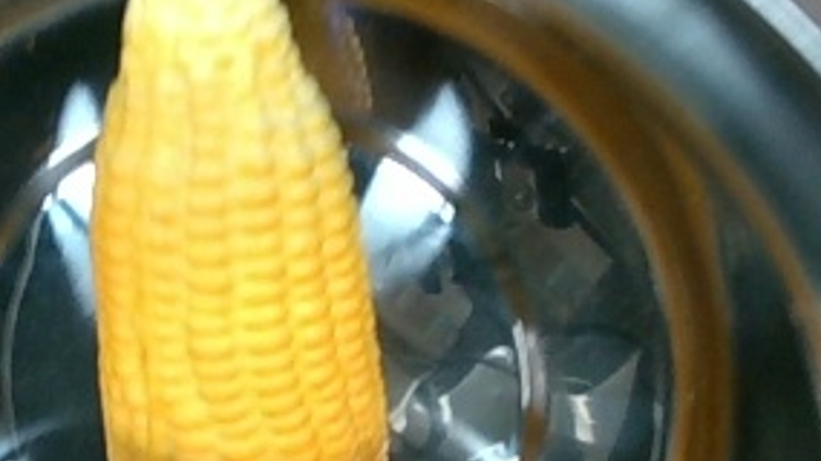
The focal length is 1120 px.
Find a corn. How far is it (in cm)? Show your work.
Position in the image: (246, 427)
Edge pixels: (99, 354), (377, 333)
Apparent span = √((377 − 99)² + (354 − 333)²) = 279 px
True span ≈ 4.4 cm
Distance from the camera = focal length × true span / apparent span = 1120 × 4.4 / 279 = 17.7 cm
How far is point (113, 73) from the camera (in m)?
0.210
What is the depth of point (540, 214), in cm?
22.0
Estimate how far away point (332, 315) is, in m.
0.173
